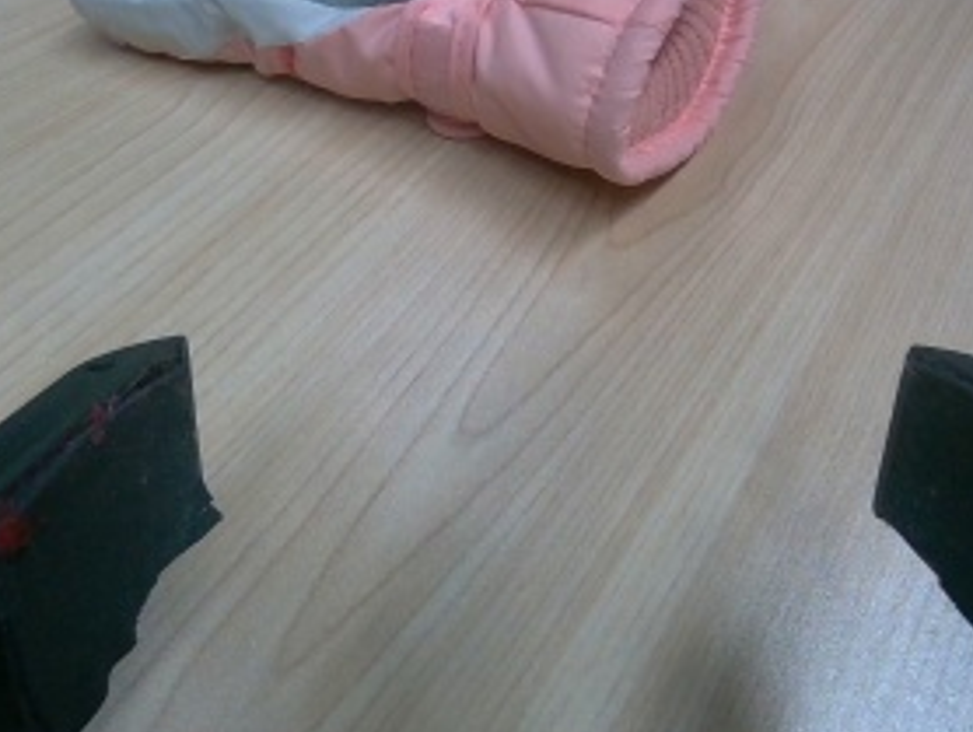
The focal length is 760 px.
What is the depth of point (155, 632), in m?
0.122
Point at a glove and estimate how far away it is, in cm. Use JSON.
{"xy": [565, 36], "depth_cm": 16.0}
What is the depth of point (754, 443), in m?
0.138
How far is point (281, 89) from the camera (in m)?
0.214
